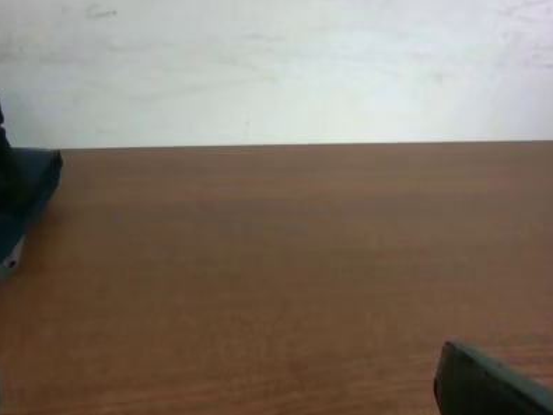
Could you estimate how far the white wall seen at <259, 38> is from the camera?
57.9 cm.
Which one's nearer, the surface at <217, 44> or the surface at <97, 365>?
The surface at <97, 365>.
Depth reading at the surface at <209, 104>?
60.3 cm.
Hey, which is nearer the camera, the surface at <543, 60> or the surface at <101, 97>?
The surface at <101, 97>.
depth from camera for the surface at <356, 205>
52.2 cm.
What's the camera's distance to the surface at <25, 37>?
50.8 cm.
